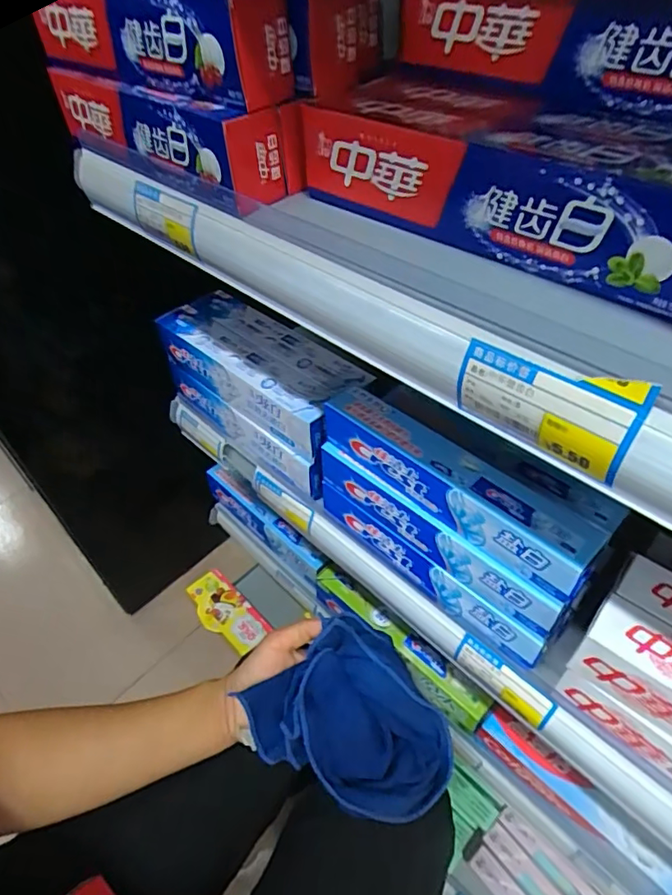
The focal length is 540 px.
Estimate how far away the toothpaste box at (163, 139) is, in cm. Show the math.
Endpoints: (64, 119), (301, 166)
True size ≈ 15.3 cm
Apparent size = √((301 - 64)² + (166 - 119)²) = 242 px
Depth = focal length × true size / apparent size = 540 × 15.3 / 242 = 34.1 cm
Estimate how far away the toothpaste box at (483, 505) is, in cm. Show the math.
Endpoints: (333, 398), (595, 559)
True size ≈ 20.4 cm
Apparent size = √((595 - 333)² + (559 - 398)²) = 308 px
Depth = focal length × true size / apparent size = 540 × 20.4 / 308 = 35.8 cm
